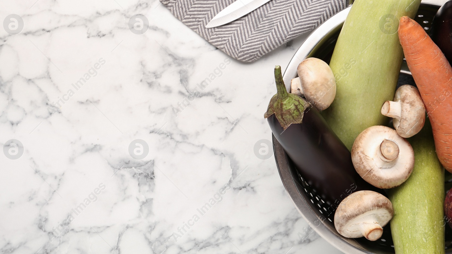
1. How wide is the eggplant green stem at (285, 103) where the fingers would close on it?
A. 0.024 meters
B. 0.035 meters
B
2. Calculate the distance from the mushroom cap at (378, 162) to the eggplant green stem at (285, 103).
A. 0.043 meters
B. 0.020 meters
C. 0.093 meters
C
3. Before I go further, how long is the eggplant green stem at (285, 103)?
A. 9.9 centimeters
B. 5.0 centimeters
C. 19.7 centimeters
B
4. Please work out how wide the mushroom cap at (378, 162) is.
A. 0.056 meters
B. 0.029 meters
A
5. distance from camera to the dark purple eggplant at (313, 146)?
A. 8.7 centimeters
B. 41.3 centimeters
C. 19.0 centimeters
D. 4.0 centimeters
B
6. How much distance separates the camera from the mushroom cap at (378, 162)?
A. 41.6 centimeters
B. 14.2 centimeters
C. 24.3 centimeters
A
